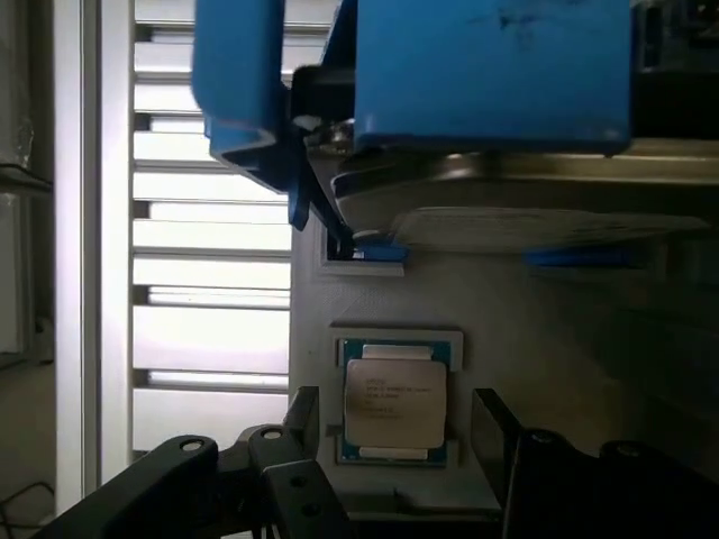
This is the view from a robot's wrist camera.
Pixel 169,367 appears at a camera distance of 8 in.
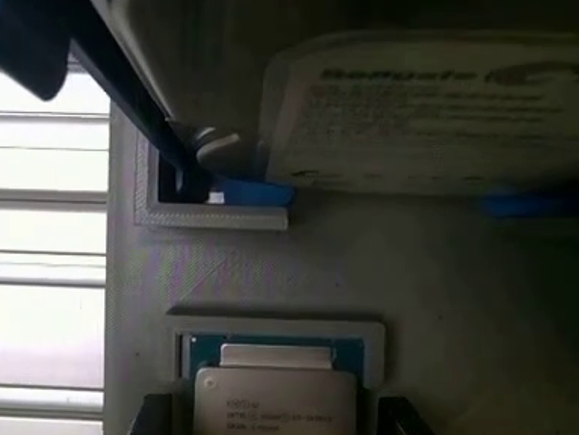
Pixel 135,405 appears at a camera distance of 6 in.
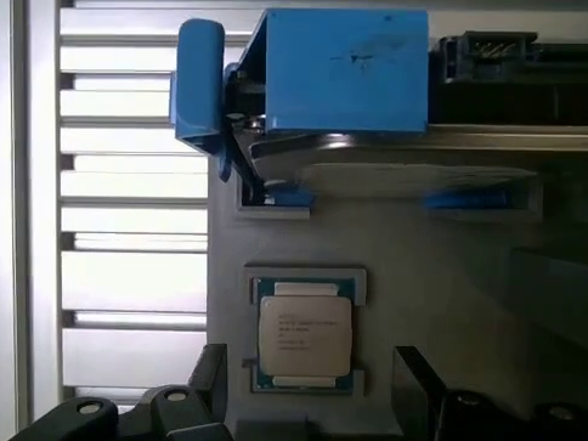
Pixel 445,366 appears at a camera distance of 9 in.
